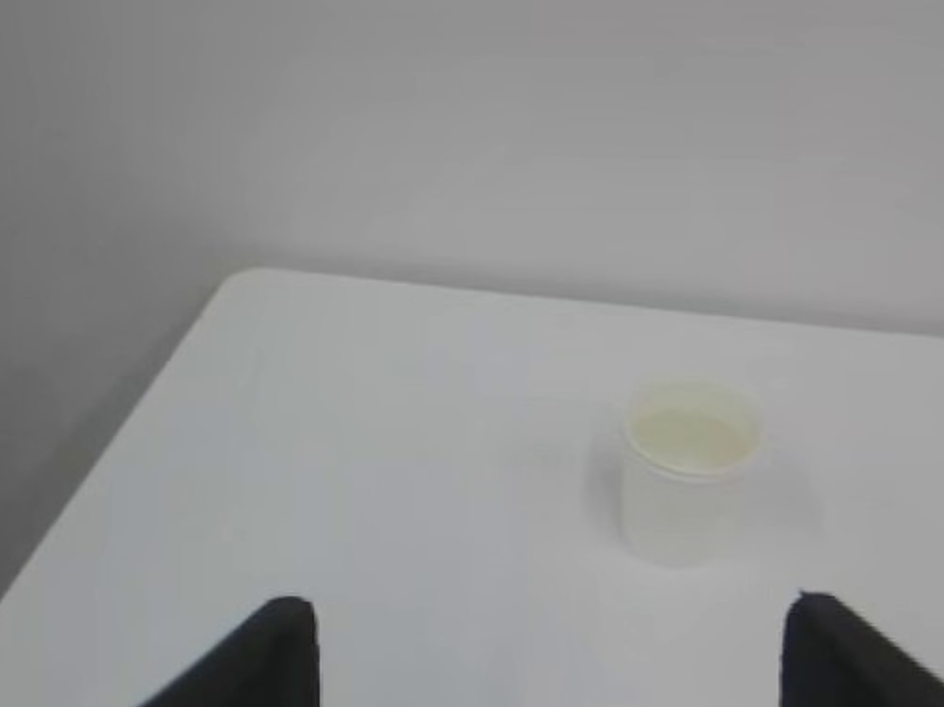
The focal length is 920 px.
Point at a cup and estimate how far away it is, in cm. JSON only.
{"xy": [691, 433], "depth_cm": 49.2}
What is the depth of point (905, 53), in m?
0.572
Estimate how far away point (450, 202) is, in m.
0.693
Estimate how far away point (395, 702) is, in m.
0.443
